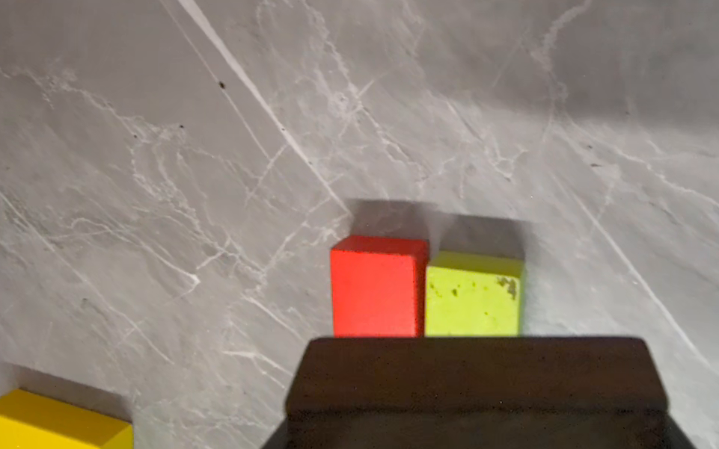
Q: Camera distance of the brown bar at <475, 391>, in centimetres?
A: 8 centimetres
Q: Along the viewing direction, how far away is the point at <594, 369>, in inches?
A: 3 inches
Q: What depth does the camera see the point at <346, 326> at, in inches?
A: 7 inches
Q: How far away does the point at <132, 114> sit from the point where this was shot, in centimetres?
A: 21 centimetres
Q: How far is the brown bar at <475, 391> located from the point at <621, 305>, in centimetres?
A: 10 centimetres
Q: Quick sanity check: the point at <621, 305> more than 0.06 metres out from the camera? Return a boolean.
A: true
